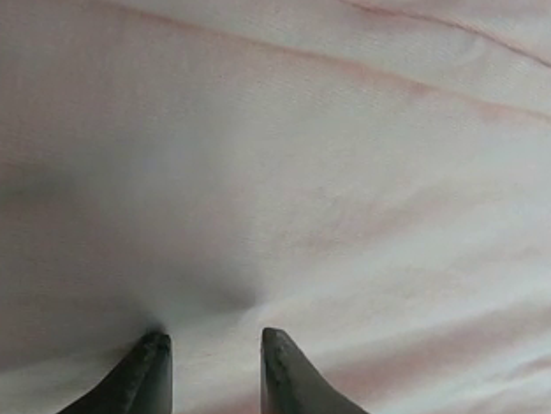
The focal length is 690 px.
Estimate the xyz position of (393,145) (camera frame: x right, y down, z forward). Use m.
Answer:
(0.025, -0.013, 0.151)

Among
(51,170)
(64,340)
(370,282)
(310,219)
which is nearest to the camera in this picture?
(51,170)

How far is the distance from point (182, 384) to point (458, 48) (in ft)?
0.305

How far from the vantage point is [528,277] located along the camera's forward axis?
8.99 inches

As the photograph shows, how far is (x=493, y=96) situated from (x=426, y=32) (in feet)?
0.107

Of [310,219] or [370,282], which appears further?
[370,282]

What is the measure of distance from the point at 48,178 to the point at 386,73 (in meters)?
0.067

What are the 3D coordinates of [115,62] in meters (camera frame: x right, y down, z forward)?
(-0.024, -0.021, 0.103)

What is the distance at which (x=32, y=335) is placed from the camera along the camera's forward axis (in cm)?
12.1

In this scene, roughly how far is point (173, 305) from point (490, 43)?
0.084 m

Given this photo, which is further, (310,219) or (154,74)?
(310,219)

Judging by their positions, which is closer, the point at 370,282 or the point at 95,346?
the point at 95,346

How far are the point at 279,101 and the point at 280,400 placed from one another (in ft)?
0.174

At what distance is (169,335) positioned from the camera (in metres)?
0.142

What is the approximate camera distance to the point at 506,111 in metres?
0.168

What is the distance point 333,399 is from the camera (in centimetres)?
10.1

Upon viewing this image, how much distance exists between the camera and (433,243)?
0.183m

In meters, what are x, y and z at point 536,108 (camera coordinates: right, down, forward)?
(0.061, -0.023, 0.171)

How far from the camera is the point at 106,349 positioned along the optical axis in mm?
134

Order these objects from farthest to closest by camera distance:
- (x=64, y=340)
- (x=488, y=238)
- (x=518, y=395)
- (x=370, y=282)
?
1. (x=518, y=395)
2. (x=488, y=238)
3. (x=370, y=282)
4. (x=64, y=340)

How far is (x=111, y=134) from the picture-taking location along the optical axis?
10.8 centimetres

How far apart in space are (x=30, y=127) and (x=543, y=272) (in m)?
0.184

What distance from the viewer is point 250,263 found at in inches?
5.70
